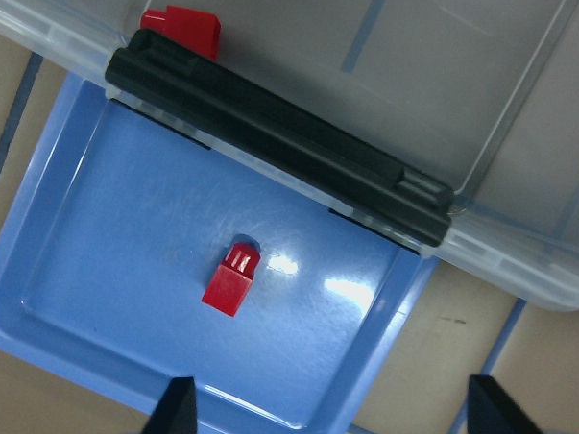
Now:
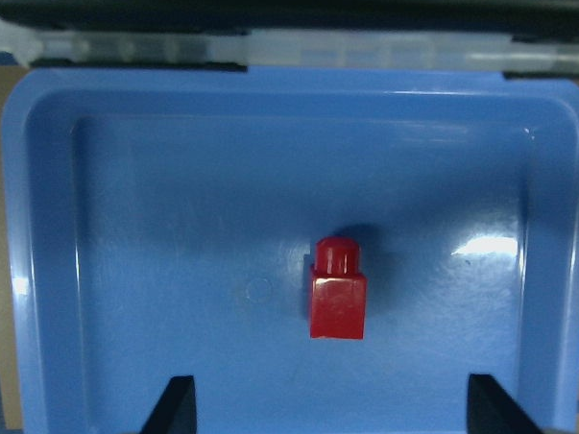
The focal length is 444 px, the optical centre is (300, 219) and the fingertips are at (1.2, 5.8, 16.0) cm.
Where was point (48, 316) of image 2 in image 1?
[38, 203]
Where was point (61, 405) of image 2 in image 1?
[17, 267]
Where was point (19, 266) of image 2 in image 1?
[36, 162]
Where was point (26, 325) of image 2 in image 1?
[21, 202]
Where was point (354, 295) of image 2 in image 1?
[240, 287]
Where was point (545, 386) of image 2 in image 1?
[337, 405]
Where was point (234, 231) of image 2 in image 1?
[186, 211]
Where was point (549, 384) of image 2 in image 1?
[339, 404]
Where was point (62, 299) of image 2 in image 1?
[52, 198]
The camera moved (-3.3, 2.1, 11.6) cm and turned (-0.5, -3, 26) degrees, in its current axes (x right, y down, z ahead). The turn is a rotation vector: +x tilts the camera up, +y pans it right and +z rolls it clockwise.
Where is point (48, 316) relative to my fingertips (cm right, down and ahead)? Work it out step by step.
Same point in image 1: (38, 203)
Lens distortion: small
Without the rotation = (38, 203) rotated by (0.5, 3, -26) degrees = (86, 308)
Parallax in x = 86 - 48 = 38 px
Pixels from centre = 86 - 300 = -214 px
Depth = (focal length * move right - pixels from centre * move ahead) / parallax = (444 * (-3.3) - (-214) * 11.6) / 38 = (-1465.2 - (-2482.4)) / 38 = 1017.2 / 38 = 26.8 cm
Right of the camera = (x - centre x) * depth / focal length = (48 - 300) * 26.8 / 444 = -15.2 cm
Down from the camera = (y - centre y) * depth / focal length = (316 - 219) * 26.8 / 444 = 5.9 cm
Offset = (right, down, depth) - fingertips = (-15.2, 5.9, 26.8) - (1.2, 5.8, 16.0) = (-16.4, 0.1, 10.8) cm
Would the fingertips close on that exact spot? no
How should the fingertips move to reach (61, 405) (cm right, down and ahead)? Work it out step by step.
Same point in image 1: (17, 267)
Lens distortion: small
Without the rotation = (17, 267) rotated by (0.5, 3, -26) degrees = (95, 372)
Parallax in x = 95 - 61 = 34 px
Pixels from centre = 95 - 300 = -205 px
Depth = (focal length * move right - pixels from centre * move ahead) / parallax = (444 * (-3.3) - (-205) * 11.6) / 34 = (-1465.2 - (-2378)) / 34 = 912.8 / 34 = 26.8 cm
Right of the camera = (x - centre x) * depth / focal length = (61 - 300) * 26.8 / 444 = -14.4 cm
Down from the camera = (y - centre y) * depth / focal length = (405 - 219) * 26.8 / 444 = 11.2 cm
Offset = (right, down, depth) - fingertips = (-14.4, 11.2, 26.8) - (1.2, 5.8, 16.0) = (-15.6, 5.4, 10.8) cm
Would the fingertips close on that exact spot? no
